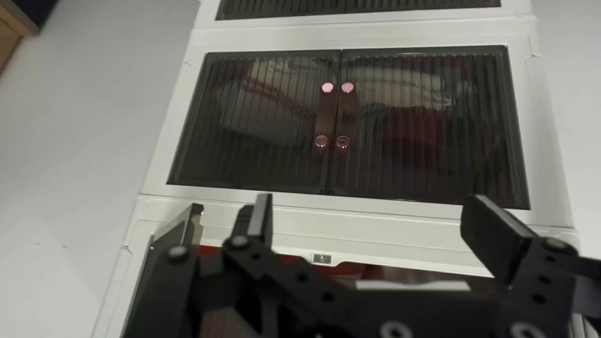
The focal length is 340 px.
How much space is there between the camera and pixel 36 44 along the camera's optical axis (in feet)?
3.298

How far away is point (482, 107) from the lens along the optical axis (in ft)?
1.258

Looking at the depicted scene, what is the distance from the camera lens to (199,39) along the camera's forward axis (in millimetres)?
507

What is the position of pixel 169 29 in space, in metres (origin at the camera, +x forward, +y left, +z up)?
(0.918, 0.347, 0.373)

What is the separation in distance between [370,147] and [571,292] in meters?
0.308

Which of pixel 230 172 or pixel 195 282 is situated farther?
pixel 230 172

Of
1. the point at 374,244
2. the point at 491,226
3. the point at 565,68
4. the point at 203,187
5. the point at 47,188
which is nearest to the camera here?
the point at 491,226

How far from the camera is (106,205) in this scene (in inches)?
29.33

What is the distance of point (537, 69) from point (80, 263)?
83.9 centimetres

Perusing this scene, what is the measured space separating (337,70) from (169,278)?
0.388m

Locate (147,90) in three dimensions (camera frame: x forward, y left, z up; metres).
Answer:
(0.851, 0.376, 0.195)

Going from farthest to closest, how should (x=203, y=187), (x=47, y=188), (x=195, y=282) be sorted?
1. (x=47, y=188)
2. (x=203, y=187)
3. (x=195, y=282)

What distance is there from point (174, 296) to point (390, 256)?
28.7 cm

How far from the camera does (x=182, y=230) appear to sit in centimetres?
38.1

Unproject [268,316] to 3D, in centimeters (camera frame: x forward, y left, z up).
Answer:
(9.8, 0.9, -4.2)

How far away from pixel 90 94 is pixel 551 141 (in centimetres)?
97.5

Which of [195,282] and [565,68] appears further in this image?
[565,68]

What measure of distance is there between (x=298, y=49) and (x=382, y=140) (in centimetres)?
17.7

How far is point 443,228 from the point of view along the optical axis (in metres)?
0.340

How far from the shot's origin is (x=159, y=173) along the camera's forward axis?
0.431 metres

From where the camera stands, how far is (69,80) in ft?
3.039

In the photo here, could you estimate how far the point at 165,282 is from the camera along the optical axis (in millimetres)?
95

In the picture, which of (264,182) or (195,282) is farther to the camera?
(264,182)
